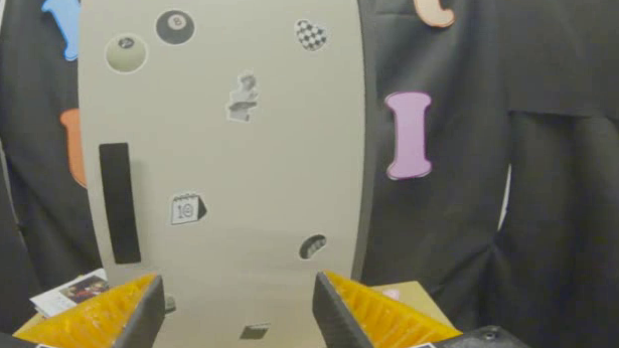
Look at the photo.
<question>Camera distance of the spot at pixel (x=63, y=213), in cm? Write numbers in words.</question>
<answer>Eighty-nine centimetres</answer>
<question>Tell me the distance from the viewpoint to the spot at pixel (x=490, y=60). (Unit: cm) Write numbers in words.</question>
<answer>One hundred five centimetres</answer>
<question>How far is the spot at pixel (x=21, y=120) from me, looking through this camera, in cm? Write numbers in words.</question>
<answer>Seventy-nine centimetres</answer>
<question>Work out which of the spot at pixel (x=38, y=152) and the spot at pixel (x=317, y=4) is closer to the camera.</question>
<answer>The spot at pixel (x=317, y=4)</answer>
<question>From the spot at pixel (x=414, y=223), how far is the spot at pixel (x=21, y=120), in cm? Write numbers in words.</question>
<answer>One hundred forty-four centimetres</answer>
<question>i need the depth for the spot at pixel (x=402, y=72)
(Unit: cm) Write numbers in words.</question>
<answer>One hundred one centimetres</answer>
